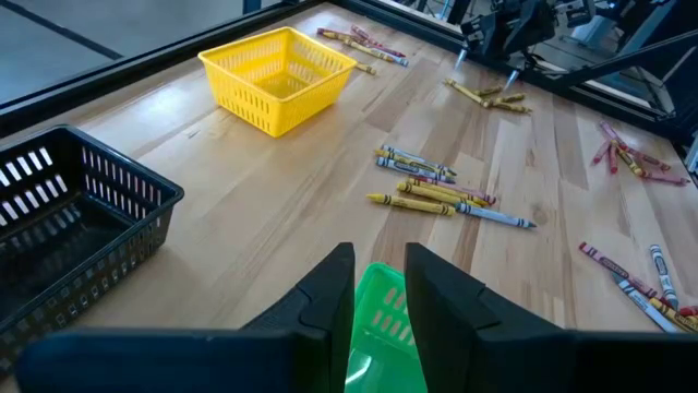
Input: If you want to line up with the yellow plastic bin located at (277, 74), is it a left or a right move?
Output: left
Input: In the camera on the hand, the yellow plastic bin located at (277, 74) is how much up or down from the gripper center line, in cm?
Output: 5.1 centimeters up
Input: The red crayon located at (648, 290): lateral and vertical shift needed to align the TCP, in cm?
Output: 28.3 centimeters to the right; 14.7 centimeters down
Input: Is the gripper to the left of the black bin located at (88, 203) in the image? Answer yes or no.
Output: no
Input: Along the gripper's axis, how far is the black bin located at (88, 203) ahead of the jaws, in cm?
Output: 15.5 centimeters
Input: Would the red crayon located at (648, 290) remain out ahead of the end effector after it moves 10 centimeters forward? Answer yes or no.
Output: yes
